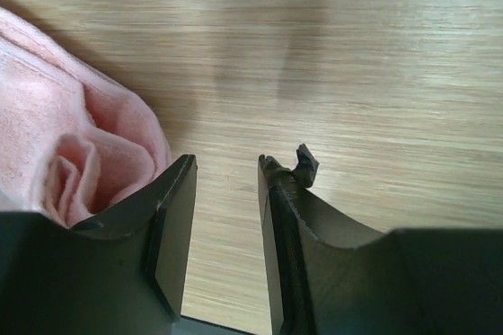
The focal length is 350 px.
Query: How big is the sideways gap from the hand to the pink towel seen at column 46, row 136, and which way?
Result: 0.098 meters to the left
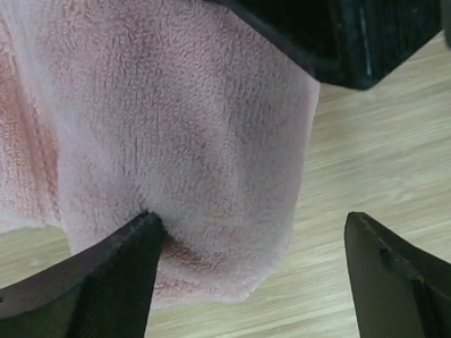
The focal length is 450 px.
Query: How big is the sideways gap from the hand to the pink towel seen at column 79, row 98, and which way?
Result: 0.048 meters to the left
